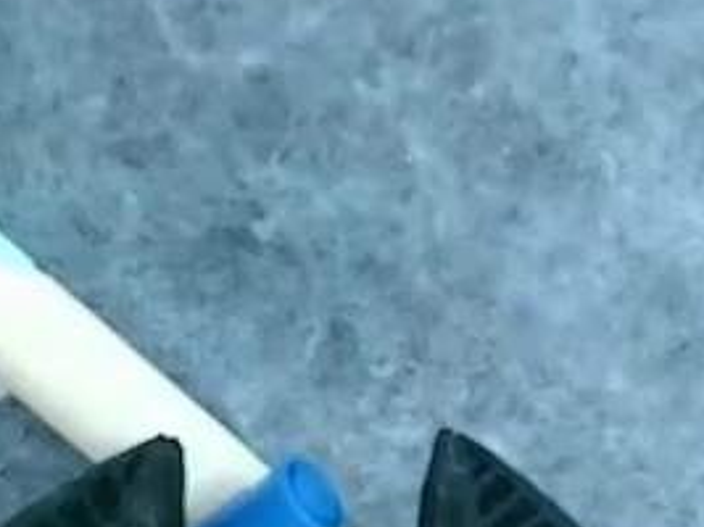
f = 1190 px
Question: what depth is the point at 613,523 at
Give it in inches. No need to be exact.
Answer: about 5 in

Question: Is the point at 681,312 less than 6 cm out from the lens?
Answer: no

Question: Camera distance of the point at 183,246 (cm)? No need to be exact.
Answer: about 13 cm

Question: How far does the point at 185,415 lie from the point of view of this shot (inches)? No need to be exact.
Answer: about 5 in

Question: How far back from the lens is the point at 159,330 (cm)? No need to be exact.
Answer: about 13 cm

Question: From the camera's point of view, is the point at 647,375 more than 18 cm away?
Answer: no

